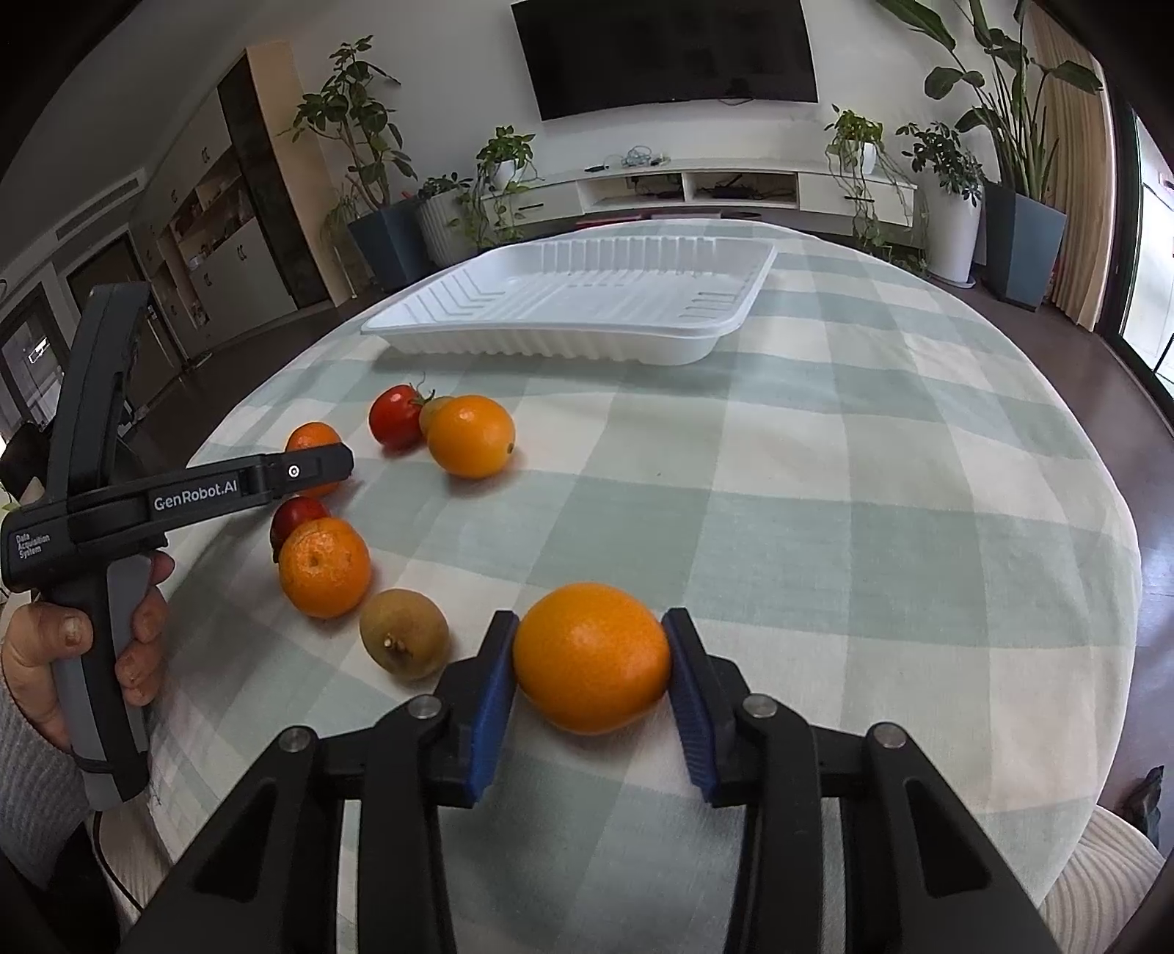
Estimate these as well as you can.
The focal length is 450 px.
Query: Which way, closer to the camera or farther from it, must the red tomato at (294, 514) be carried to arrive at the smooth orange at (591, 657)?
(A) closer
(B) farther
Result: (A) closer
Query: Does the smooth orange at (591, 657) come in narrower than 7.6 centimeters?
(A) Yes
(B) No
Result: (A) Yes
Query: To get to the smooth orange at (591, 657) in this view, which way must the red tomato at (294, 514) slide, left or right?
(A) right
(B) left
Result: (A) right
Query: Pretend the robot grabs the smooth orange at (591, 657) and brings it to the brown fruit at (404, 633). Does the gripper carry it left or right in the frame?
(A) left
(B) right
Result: (A) left
